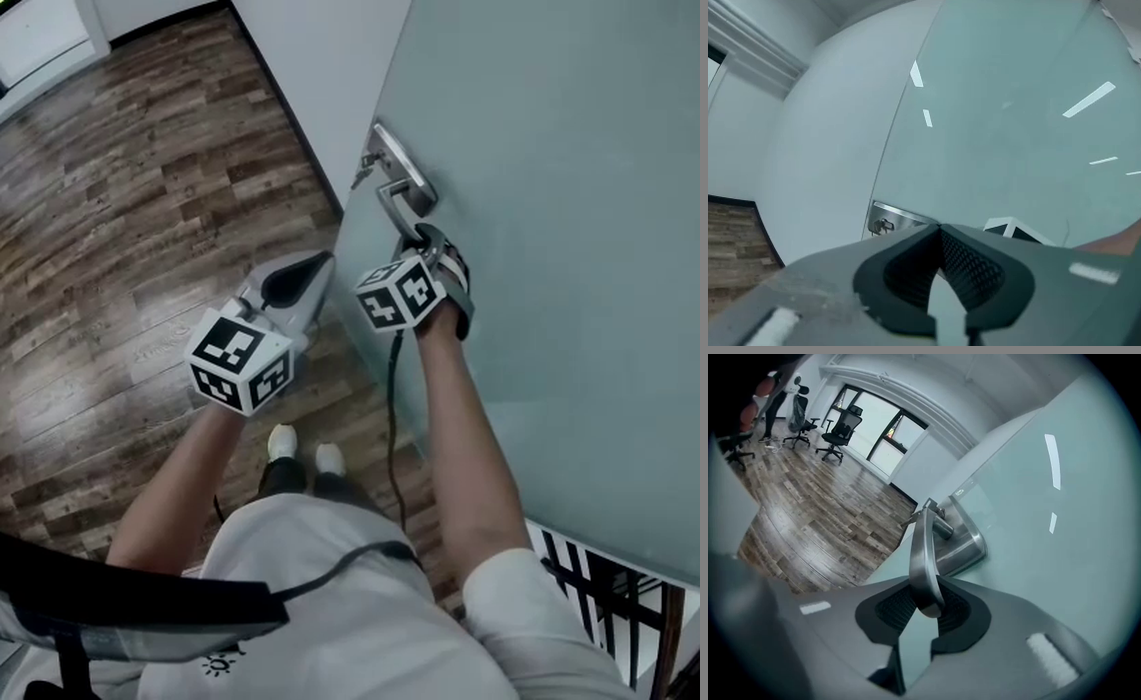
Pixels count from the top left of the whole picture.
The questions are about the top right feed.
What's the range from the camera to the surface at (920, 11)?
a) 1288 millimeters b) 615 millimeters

b)

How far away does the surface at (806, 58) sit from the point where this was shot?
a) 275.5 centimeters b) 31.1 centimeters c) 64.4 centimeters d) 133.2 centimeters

d)

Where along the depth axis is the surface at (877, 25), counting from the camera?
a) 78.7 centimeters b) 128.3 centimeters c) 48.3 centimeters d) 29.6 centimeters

a)

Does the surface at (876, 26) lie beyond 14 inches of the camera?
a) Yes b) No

a)

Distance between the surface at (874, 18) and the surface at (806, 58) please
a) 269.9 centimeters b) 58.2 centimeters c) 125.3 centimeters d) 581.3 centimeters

c)

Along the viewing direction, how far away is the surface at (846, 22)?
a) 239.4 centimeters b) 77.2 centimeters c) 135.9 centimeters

c)

